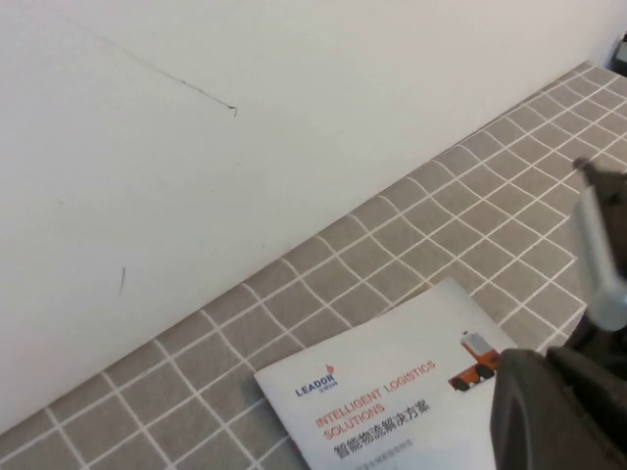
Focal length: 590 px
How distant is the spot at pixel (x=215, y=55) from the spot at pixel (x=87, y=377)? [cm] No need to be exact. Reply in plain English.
approx 28 cm
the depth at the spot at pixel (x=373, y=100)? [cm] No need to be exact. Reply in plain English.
Roughly 55 cm from the viewpoint.
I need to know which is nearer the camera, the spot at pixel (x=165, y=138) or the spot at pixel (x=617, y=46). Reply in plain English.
The nearer one is the spot at pixel (x=165, y=138).
